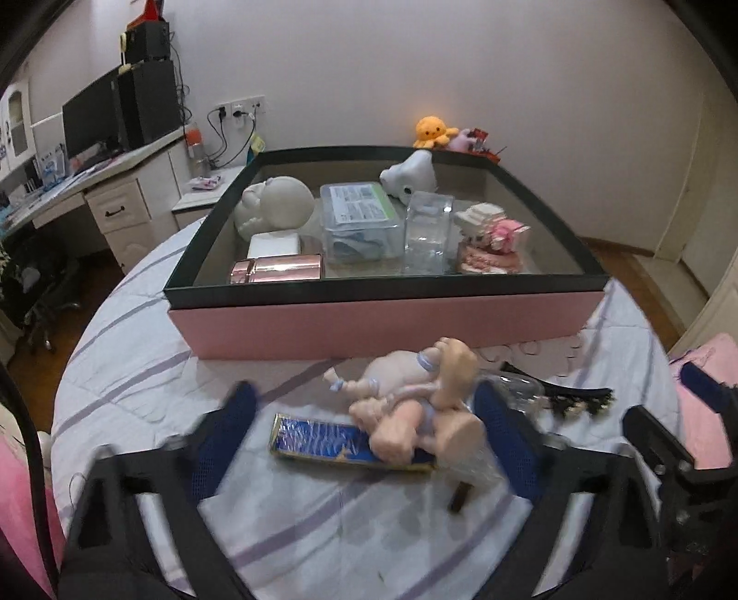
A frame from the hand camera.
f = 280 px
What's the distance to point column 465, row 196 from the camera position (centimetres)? 31.5 centimeters.
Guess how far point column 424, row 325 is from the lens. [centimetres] 14.7 centimeters.
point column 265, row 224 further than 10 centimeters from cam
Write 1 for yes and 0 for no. 1
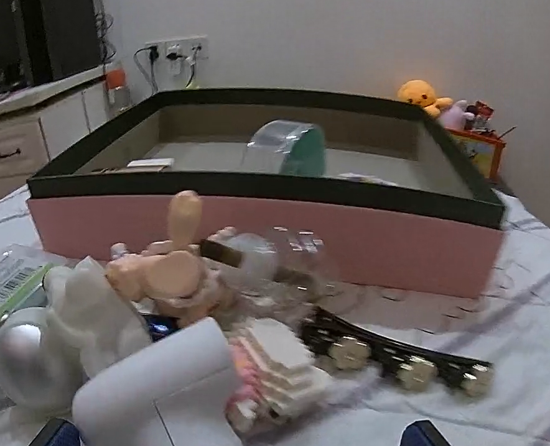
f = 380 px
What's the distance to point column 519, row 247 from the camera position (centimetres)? 24.6 centimeters.
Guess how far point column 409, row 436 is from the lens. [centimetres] 9.6 centimeters.
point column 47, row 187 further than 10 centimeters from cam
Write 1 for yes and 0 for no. 1
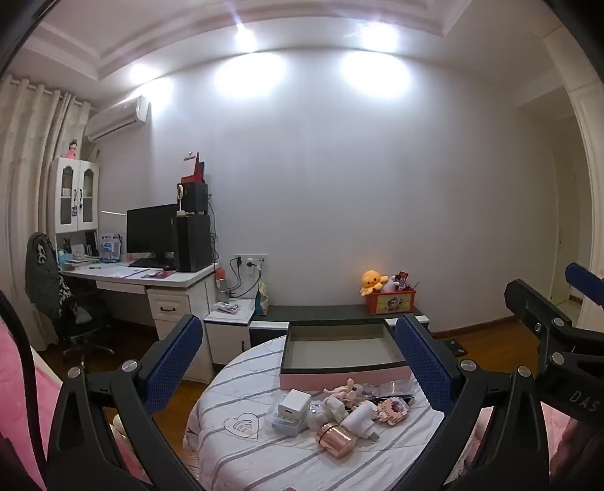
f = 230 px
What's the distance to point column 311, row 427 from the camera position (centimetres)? 29.3 centimeters.
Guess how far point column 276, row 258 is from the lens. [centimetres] 166.0 centimeters.
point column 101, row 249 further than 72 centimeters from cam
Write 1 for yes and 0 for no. 1
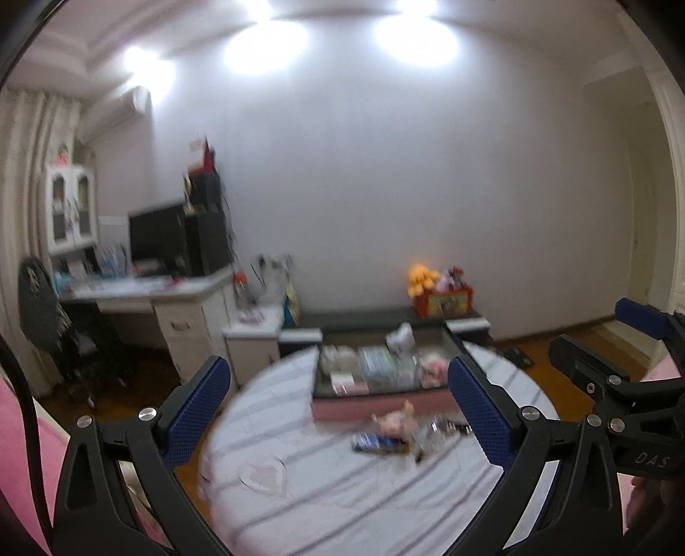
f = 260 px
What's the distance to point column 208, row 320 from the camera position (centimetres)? 114.8 centimeters.
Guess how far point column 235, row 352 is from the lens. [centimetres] 131.6 centimeters.
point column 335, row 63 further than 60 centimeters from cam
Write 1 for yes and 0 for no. 1
